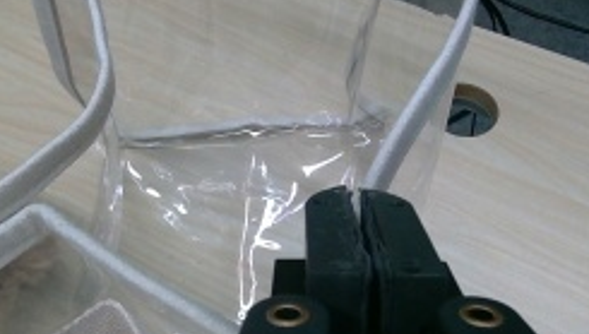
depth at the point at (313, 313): 2.8 inches
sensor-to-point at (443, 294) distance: 3.0 inches
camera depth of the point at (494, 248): 12.6 inches
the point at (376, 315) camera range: 3.1 inches
